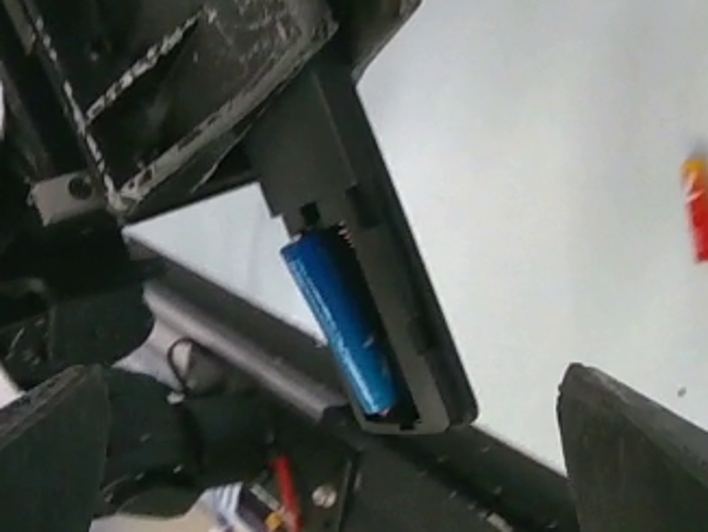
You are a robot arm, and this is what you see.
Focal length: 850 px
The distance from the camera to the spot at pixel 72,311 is 32.4 centimeters.
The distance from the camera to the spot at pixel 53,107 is 21.4 centimeters.
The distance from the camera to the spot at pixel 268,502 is 59.5 centimeters.
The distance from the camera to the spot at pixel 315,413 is 55.5 centimeters.
